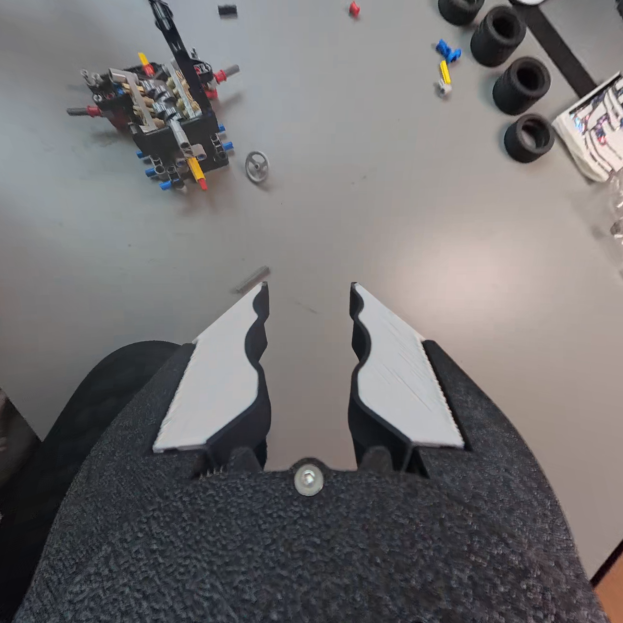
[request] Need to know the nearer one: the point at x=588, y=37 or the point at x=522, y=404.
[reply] The point at x=522, y=404
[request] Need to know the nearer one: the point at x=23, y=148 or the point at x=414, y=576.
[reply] The point at x=414, y=576
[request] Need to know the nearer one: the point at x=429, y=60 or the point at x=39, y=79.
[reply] The point at x=39, y=79
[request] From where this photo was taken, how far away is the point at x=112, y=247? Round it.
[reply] ~20 centimetres
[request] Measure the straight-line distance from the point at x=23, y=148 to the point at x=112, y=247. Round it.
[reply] ~10 centimetres
